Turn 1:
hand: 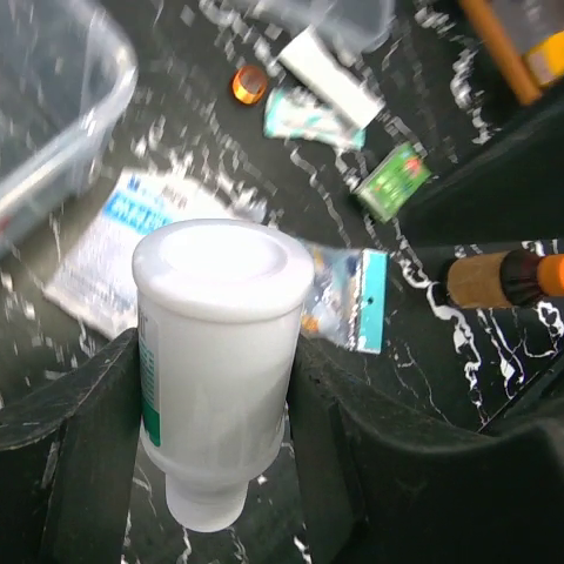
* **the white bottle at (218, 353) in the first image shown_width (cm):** 3.9
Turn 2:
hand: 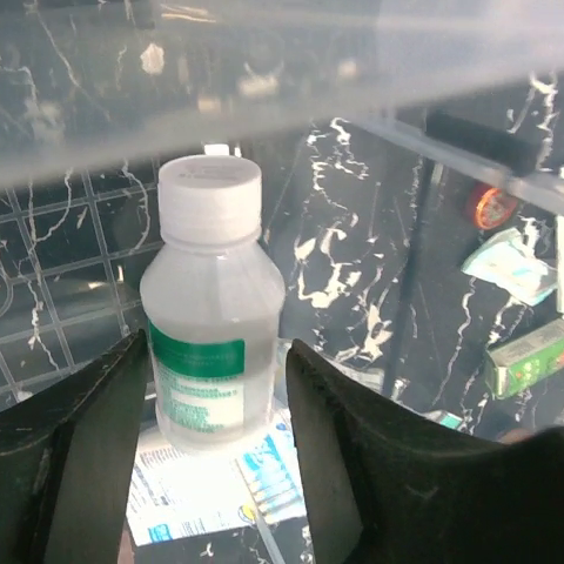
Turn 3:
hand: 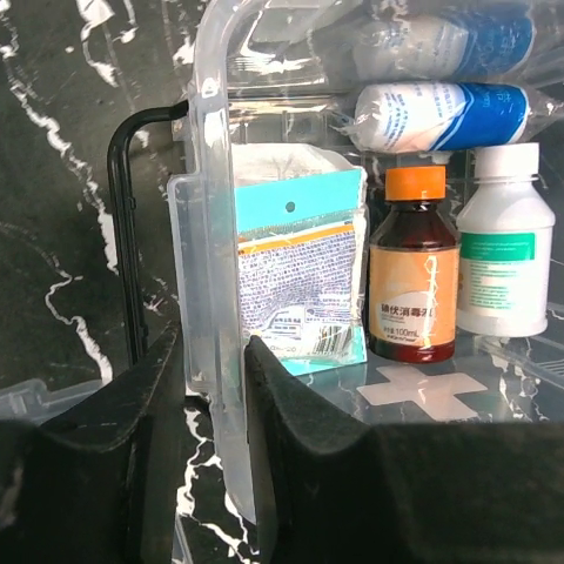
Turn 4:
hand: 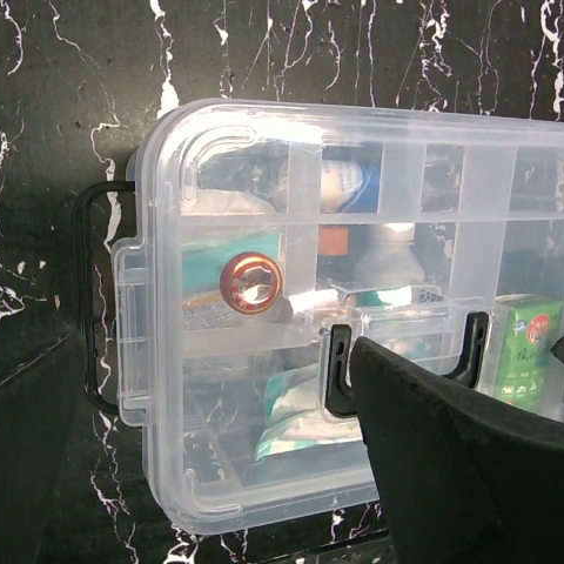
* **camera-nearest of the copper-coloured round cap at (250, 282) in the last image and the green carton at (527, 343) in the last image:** copper-coloured round cap
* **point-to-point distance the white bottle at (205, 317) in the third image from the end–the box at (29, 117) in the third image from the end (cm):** 7.4
